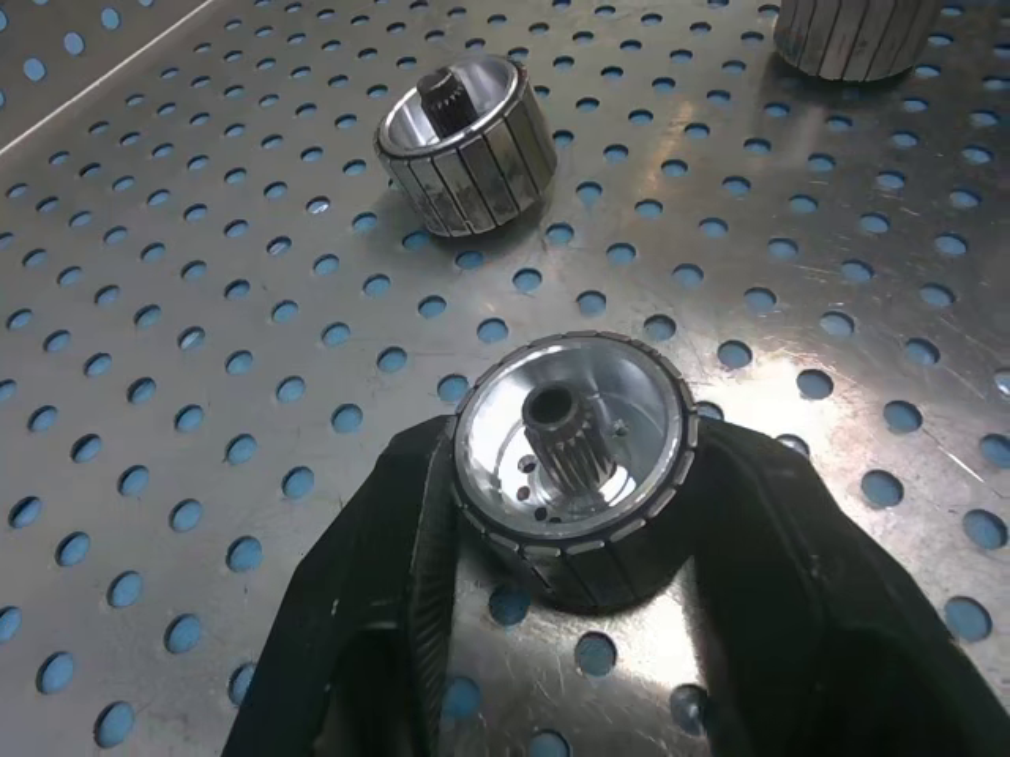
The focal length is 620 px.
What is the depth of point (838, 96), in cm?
15.5
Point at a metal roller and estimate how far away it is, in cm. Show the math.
Pixel: (464, 142)
Edge pixels: (434, 73), (501, 224)
Apparent size = sqrt((501 - 434)^2 + (224 - 73)^2) = 165 px
Physical size ≈ 3.5 cm
Depth = focal length * physical size / apparent size = 620 * 3.5 / 165 = 13.2 cm
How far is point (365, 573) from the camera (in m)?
0.070
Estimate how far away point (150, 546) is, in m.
0.113
